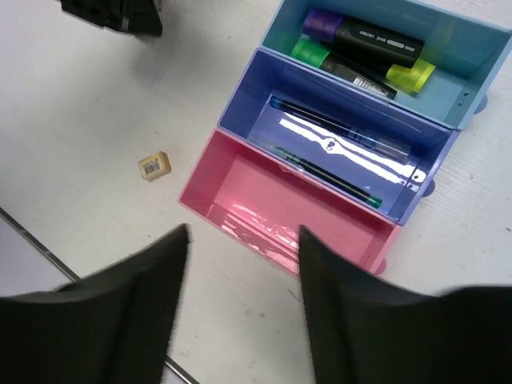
Lining my fingers up with the pink container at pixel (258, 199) takes a sideways move of 8 mm right.
Taken left-right from the claw, the small yellow eraser is located 108 mm left.
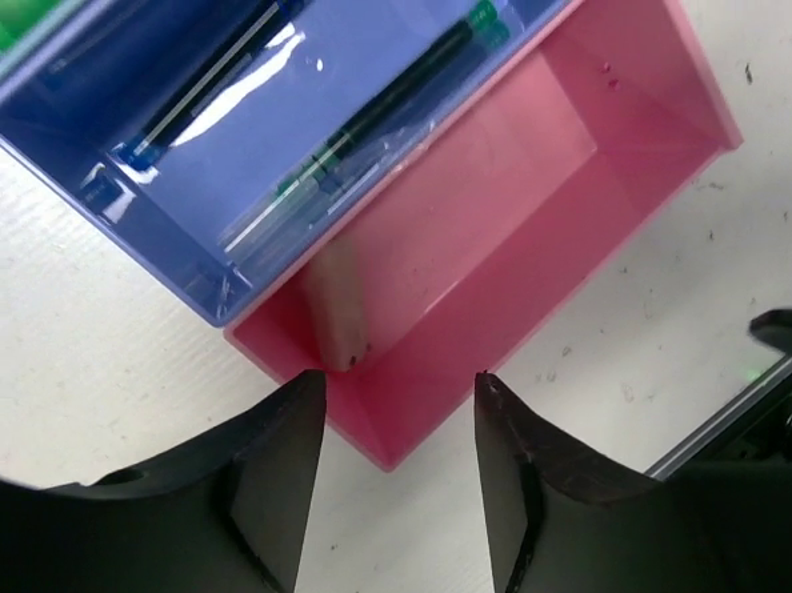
Lining my fingers up with the pink tray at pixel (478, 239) takes a sideways move of 32 mm right.
